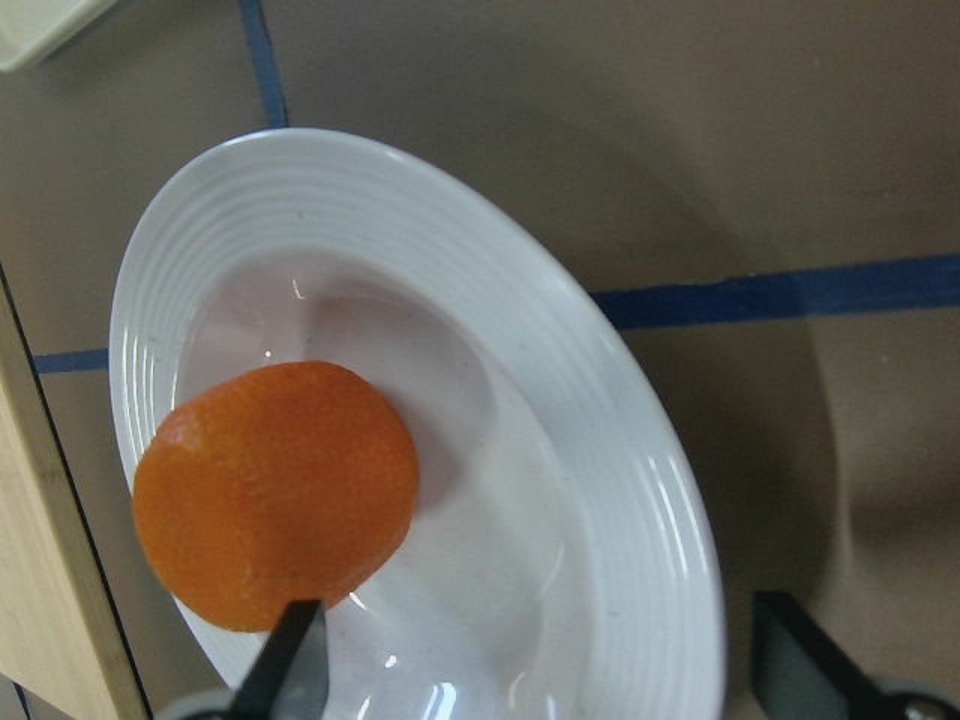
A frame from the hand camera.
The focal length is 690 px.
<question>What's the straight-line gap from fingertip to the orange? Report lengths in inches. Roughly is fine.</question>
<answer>roughly 3 in</answer>
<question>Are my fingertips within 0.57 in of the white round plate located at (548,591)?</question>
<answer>no</answer>
